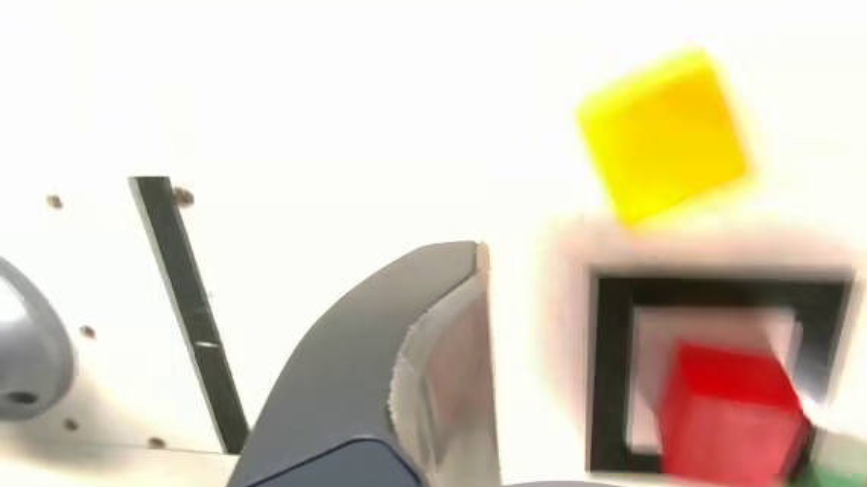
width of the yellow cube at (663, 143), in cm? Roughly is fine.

approximately 4 cm

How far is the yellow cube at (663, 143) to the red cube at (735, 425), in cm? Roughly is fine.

approximately 11 cm

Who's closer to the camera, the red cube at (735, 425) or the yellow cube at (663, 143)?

the yellow cube

